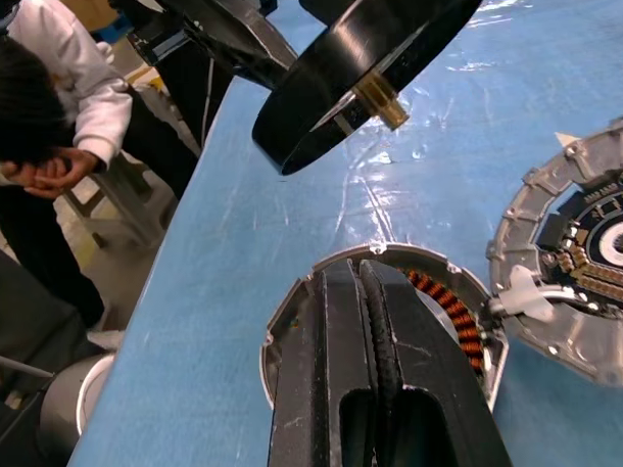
Tell me if the surface at (244, 120) is beyond 20 cm from the camera. yes
Tell me if the surface at (523, 398) is beyond 30 cm from the camera. no
Tell me if the surface at (268, 43) is beyond 6 cm from the camera. yes
Tell me if the surface at (152, 390) is beyond 40 cm from the camera. no
Tell me if the surface at (440, 327) is beyond 10 cm from the camera. no
Tell me if the surface at (125, 202) is beyond 85 cm from the camera. yes
